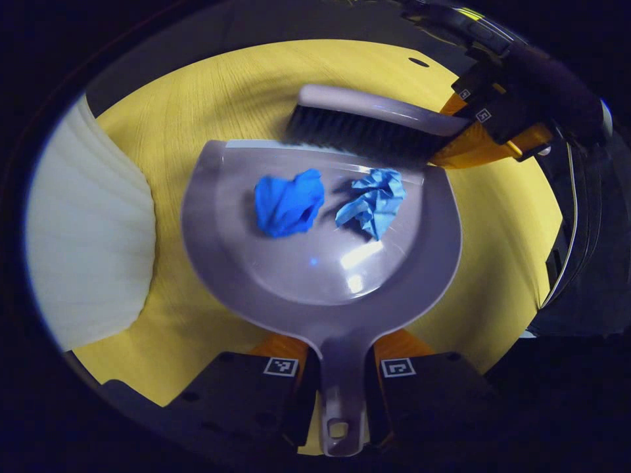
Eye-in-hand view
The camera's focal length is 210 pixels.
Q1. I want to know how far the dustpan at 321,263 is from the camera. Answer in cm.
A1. Looks like 15.8 cm.

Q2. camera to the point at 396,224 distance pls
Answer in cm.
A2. 16.8 cm, roughly.

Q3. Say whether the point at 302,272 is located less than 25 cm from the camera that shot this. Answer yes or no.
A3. yes

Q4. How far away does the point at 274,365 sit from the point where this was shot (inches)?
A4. Its depth is about 2.8 in.

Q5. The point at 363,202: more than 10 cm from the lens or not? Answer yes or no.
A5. yes

